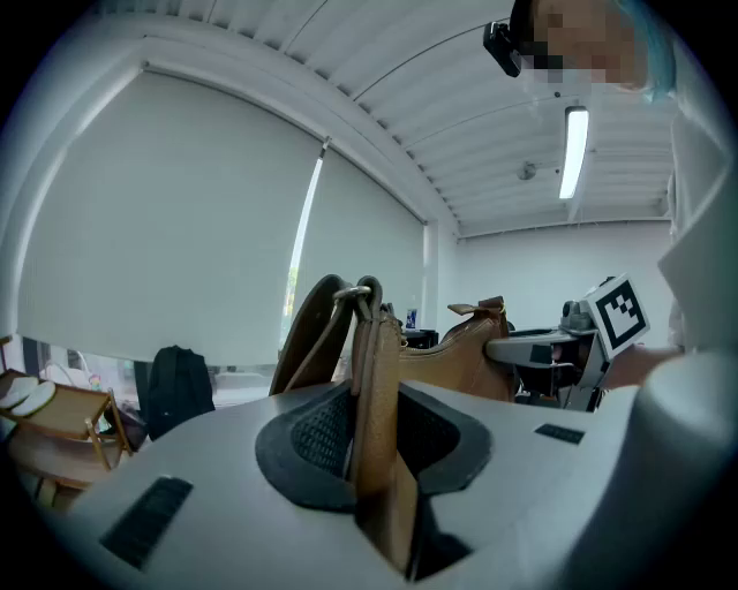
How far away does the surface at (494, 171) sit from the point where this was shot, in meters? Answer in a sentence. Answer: The estimated depth of the surface at (494, 171) from the camera is 1.674 meters.
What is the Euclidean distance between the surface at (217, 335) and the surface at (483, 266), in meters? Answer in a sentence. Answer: distance from the surface at (217, 335) to the surface at (483, 266) is roughly 3.750 meters
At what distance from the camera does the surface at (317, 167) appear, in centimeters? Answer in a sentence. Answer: The surface at (317, 167) is at a depth of 122.1 centimeters.
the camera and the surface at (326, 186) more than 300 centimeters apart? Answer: no
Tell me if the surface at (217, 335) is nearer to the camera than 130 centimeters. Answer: yes
